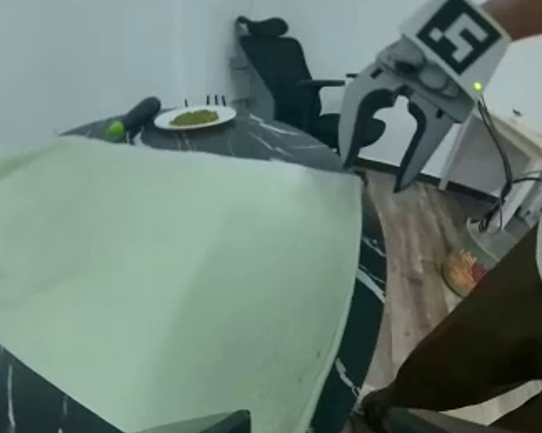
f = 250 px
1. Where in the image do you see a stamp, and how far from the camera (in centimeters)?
No stamp visible
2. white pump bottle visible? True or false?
False
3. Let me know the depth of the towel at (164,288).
17 cm
